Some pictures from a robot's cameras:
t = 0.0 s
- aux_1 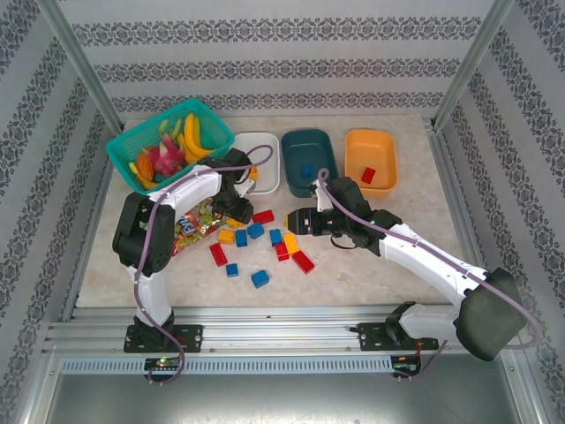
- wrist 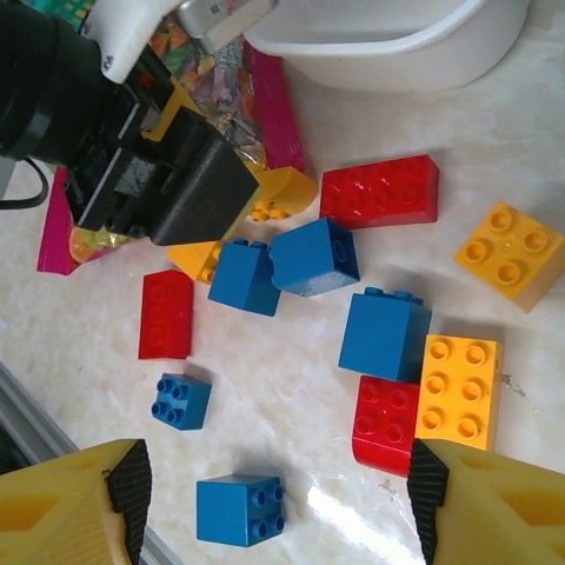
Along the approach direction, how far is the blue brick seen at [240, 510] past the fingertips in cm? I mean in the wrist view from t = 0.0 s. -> ~10.4 cm
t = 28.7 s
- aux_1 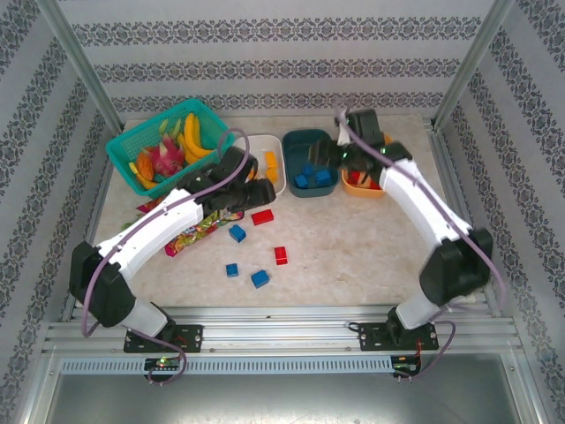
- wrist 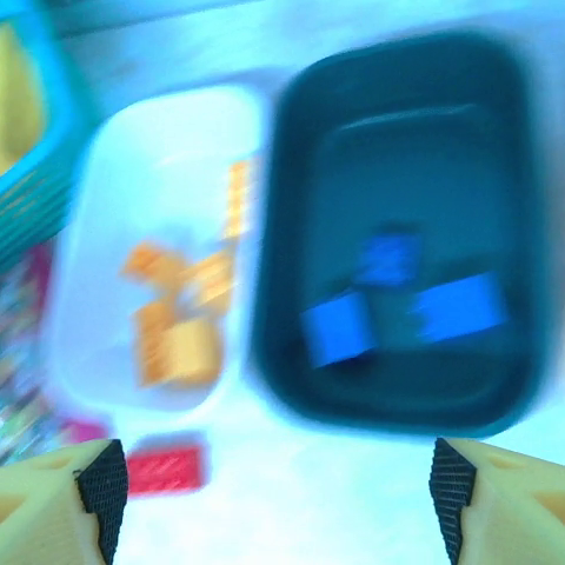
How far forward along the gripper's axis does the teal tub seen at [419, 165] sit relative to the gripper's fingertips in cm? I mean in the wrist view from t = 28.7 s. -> ~27.4 cm
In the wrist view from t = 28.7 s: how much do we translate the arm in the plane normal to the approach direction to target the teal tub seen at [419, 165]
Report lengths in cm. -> right 10.4 cm and up 0.6 cm
